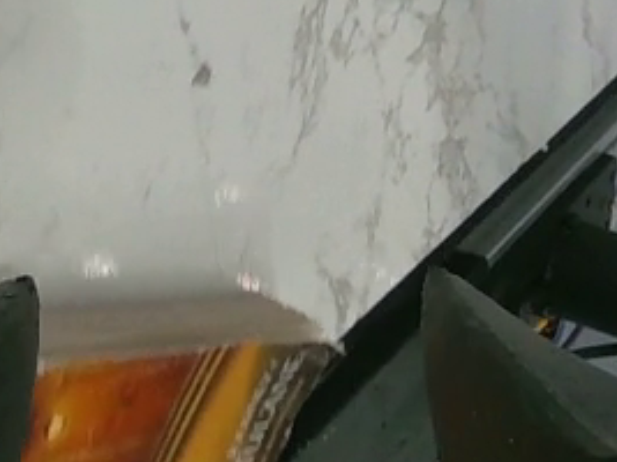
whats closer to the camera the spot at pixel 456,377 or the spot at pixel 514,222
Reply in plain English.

Looking at the spot at pixel 456,377 and the spot at pixel 514,222, what sits nearer the lens is the spot at pixel 456,377.

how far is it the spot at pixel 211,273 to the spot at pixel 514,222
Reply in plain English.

A straight line from the spot at pixel 211,273 to the spot at pixel 514,222 would be 26.1 centimetres long.

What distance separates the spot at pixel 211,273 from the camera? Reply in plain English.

The camera sees the spot at pixel 211,273 at a depth of 32.4 centimetres.

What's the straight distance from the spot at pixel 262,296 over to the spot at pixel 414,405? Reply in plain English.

The estimated distance from the spot at pixel 414,405 to the spot at pixel 262,296 is 17.8 centimetres.

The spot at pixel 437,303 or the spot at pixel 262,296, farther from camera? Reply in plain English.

Of the spot at pixel 437,303 and the spot at pixel 262,296, the one farther from the camera is the spot at pixel 262,296.

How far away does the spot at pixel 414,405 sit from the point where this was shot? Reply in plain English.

The range from the camera to the spot at pixel 414,405 is 49.4 centimetres.

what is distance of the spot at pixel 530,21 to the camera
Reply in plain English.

The camera sees the spot at pixel 530,21 at a depth of 48.6 centimetres.

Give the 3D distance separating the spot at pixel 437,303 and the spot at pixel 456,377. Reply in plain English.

Taking depth into account, the spot at pixel 437,303 and the spot at pixel 456,377 are 1.4 centimetres apart.

